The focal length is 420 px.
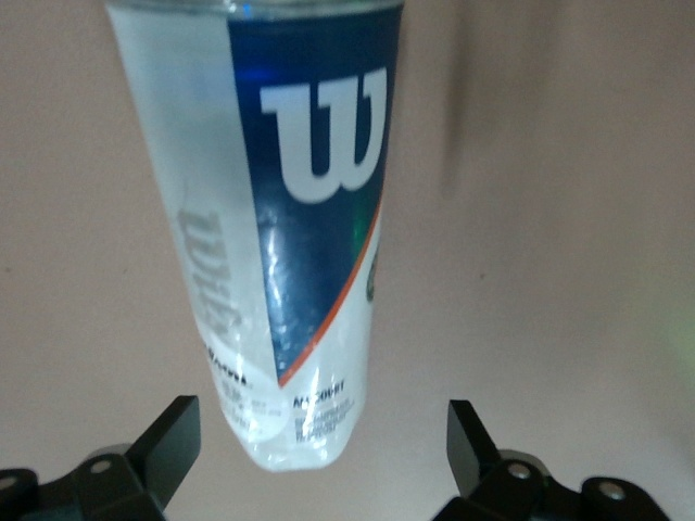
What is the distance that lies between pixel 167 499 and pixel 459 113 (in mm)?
173

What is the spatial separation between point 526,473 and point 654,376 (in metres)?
0.281

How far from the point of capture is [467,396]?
31.0 cm

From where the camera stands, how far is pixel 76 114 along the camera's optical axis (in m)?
0.160

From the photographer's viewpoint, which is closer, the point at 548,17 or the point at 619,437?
the point at 548,17

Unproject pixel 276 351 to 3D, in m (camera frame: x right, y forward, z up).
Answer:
(-0.025, 0.143, -0.029)

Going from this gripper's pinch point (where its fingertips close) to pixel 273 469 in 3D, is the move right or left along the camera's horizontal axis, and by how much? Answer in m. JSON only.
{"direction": "left", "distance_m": 0.027}

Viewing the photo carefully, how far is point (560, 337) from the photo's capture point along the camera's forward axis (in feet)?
0.897

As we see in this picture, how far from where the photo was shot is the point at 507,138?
0.596 ft

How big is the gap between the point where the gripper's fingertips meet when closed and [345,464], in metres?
0.227

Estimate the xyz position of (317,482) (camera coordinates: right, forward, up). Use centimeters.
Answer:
(-3.0, 38.2, -19.8)

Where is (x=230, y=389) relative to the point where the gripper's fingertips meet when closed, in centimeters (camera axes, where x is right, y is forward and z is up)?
(-3.8, 0.4, 1.3)

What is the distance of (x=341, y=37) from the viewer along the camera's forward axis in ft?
0.287

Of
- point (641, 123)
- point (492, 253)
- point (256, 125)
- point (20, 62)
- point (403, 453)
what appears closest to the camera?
point (256, 125)

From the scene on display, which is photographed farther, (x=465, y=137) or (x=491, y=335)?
(x=491, y=335)

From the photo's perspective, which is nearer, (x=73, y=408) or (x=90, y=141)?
(x=90, y=141)

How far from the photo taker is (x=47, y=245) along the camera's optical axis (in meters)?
0.196

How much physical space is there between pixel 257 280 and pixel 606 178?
17.3cm

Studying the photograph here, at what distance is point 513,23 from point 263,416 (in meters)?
0.178

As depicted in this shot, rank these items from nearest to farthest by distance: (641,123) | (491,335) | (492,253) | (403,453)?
(641,123) < (492,253) < (491,335) < (403,453)

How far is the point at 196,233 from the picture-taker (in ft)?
0.390

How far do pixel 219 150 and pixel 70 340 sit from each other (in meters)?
0.203

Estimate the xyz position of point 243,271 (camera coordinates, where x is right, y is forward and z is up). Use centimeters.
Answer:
(-3.1, 12.2, -0.2)

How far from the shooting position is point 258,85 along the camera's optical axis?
0.088 m

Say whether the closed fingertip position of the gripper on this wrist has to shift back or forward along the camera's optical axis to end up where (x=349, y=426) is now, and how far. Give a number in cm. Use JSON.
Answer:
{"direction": "forward", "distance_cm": 3.4}

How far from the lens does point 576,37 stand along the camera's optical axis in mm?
157
